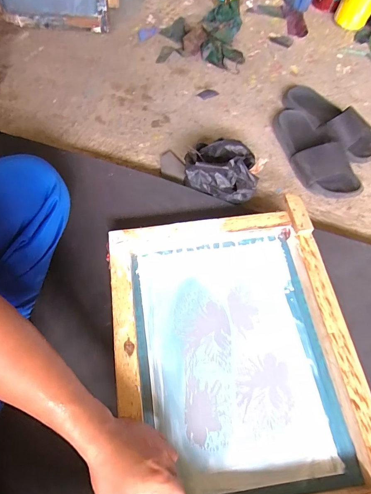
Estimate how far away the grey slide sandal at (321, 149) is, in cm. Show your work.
Opposite edges: (292, 109), (338, 198)
Actual size: about 23.7 cm
Size in the image = sqrt((338 - 292)^2 + (198 - 109)^2) = 100 px
Focal length: about 310 px
Depth = focal length * actual size / size in the image = 310 * 23.7 / 100 = 73.5 cm
